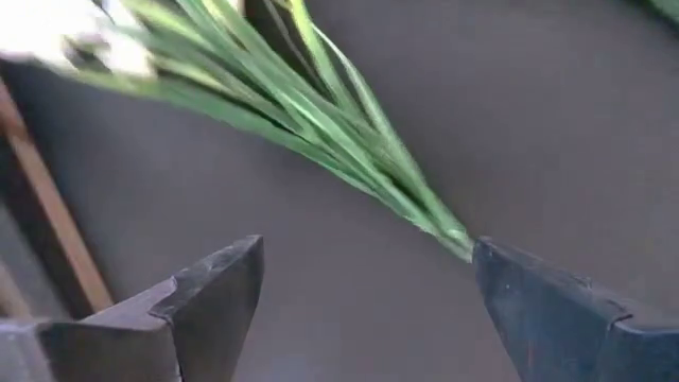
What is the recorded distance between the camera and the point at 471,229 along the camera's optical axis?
0.521ft

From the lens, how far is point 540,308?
76 mm

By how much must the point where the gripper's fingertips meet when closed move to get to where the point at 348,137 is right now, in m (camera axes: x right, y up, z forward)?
(-0.007, 0.041, 0.026)

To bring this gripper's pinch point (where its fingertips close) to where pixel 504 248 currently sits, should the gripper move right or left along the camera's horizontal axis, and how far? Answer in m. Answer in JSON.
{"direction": "right", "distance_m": 0.035}

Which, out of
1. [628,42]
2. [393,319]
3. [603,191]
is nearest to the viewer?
[628,42]

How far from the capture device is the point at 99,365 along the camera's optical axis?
0.139 feet

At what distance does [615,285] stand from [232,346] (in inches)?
6.97

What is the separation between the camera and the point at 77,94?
0.151 meters

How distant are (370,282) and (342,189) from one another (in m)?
0.053

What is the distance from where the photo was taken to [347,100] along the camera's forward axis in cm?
13.8

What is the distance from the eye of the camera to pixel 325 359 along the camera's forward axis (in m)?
0.200

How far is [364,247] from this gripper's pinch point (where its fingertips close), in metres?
0.059

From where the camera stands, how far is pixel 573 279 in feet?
0.246

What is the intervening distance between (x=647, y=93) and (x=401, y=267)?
12.2 cm

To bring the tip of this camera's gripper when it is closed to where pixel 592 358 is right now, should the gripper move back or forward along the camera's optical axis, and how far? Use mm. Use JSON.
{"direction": "back", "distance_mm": 46}

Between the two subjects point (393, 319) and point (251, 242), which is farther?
point (393, 319)

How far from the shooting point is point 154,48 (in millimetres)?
131

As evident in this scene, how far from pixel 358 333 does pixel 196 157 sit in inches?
4.92

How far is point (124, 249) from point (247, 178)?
8.4cm

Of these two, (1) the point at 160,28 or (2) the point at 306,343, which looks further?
(2) the point at 306,343

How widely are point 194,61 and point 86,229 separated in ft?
0.376

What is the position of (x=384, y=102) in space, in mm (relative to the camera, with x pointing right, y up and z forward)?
(17, 37, 140)

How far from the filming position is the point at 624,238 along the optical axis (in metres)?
0.153

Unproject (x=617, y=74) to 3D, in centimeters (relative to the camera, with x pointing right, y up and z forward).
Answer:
(10.4, 4.5, 12.8)

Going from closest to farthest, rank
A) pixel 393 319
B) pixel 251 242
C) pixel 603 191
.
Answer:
1. pixel 251 242
2. pixel 603 191
3. pixel 393 319

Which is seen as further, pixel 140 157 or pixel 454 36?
pixel 140 157

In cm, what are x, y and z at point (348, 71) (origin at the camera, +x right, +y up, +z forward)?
(0.3, 4.8, 13.6)
